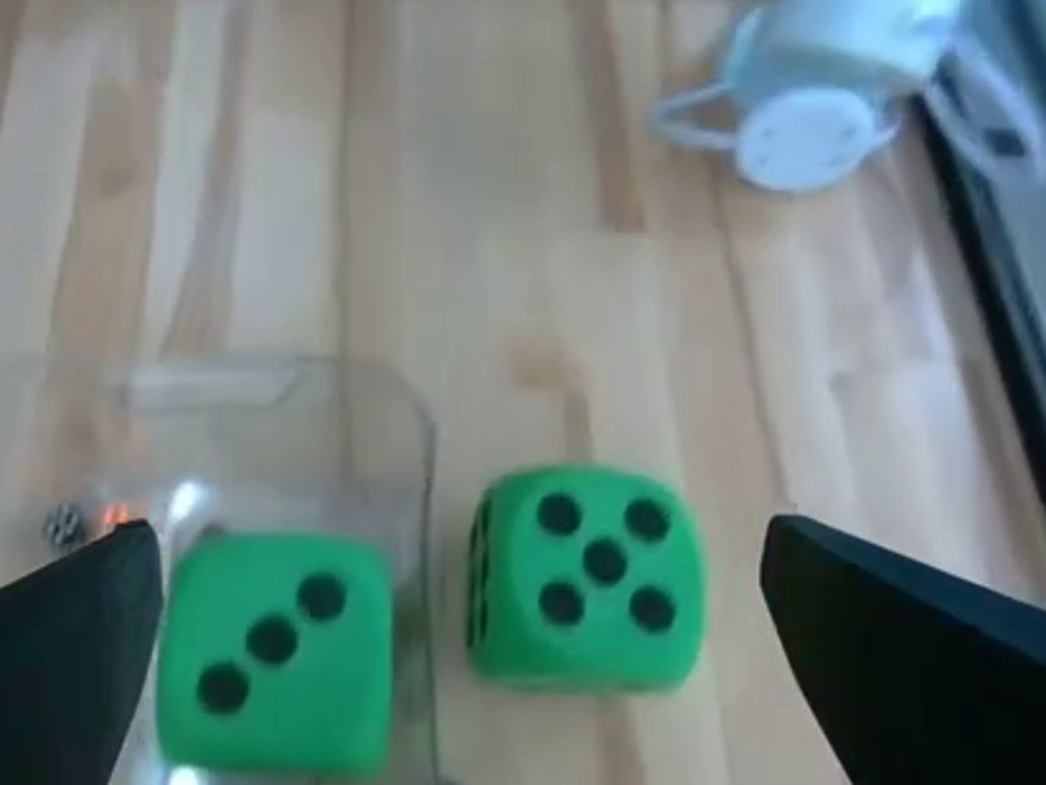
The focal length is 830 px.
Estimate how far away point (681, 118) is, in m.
0.481
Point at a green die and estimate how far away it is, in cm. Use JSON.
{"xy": [278, 618], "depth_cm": 27.6}
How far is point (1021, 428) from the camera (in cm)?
42.5
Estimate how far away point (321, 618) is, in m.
0.278
